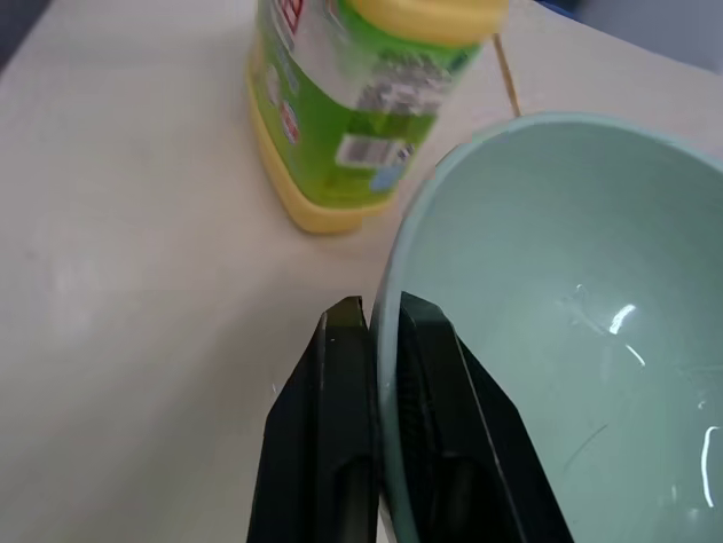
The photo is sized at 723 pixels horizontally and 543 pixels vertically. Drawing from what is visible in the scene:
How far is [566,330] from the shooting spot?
0.140m

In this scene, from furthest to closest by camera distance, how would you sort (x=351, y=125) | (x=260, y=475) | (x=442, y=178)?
(x=351, y=125) → (x=442, y=178) → (x=260, y=475)

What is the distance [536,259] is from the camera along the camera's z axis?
135 millimetres

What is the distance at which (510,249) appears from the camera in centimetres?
13.0

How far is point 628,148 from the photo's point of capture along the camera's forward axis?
111 mm

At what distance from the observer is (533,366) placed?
0.136 m

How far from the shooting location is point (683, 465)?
0.442 ft

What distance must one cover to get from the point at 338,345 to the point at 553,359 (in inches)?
3.70

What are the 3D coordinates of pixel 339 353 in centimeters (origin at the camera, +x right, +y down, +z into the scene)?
(-0.3, 1.2, 6.8)

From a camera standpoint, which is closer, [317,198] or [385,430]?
[385,430]

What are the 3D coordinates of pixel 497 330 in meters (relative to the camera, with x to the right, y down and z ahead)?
(0.040, 0.018, 0.135)

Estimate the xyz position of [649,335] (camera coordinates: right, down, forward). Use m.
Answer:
(0.091, 0.020, 0.143)

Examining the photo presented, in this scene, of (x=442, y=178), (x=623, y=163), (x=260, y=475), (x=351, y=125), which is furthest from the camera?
(x=351, y=125)

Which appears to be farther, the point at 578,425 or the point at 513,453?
the point at 578,425

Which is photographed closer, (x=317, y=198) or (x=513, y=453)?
(x=513, y=453)

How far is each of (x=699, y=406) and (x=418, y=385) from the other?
12.4 centimetres

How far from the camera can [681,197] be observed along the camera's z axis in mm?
121

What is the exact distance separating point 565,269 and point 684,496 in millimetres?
74

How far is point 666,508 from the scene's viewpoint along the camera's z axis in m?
0.131

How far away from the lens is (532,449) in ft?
0.200

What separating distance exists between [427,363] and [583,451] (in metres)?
0.095

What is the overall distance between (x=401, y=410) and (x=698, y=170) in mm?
101
